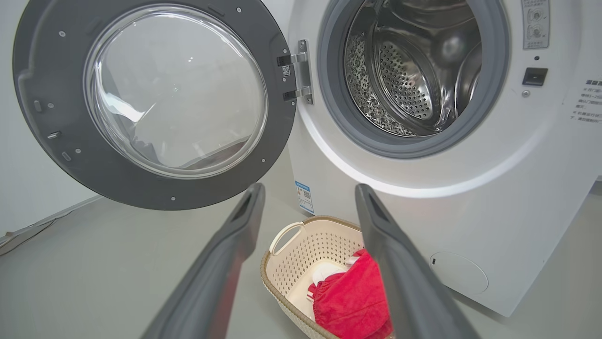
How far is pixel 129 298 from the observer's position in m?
0.583

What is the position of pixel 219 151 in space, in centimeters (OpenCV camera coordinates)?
(-15.1, -6.7, 43.5)

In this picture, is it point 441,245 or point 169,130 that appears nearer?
point 169,130

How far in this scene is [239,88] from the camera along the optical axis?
41.8 centimetres

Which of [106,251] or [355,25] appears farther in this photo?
[106,251]

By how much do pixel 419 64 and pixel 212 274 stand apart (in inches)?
19.33

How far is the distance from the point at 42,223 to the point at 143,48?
3.339 feet

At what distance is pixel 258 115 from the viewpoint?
0.456 m

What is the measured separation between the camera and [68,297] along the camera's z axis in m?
0.600

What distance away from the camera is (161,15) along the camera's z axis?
32.7cm

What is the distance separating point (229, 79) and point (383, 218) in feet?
1.313

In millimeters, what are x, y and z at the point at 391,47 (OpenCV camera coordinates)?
(173, -264, 430)

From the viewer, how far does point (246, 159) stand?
48.4cm

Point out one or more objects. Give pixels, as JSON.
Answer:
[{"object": "steel drum", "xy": [404, 70]}]

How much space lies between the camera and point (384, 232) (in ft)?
0.284

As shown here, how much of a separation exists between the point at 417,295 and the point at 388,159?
42.9 centimetres

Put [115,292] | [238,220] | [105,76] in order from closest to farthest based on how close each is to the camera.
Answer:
[238,220], [105,76], [115,292]

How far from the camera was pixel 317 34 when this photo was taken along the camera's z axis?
445 millimetres
